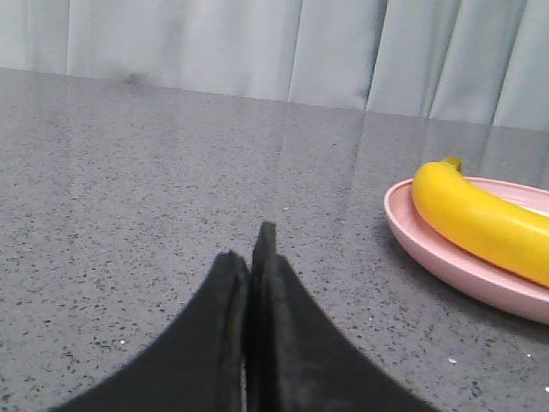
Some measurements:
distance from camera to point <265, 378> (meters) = 0.09
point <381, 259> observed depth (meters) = 0.36
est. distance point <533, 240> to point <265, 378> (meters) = 0.30
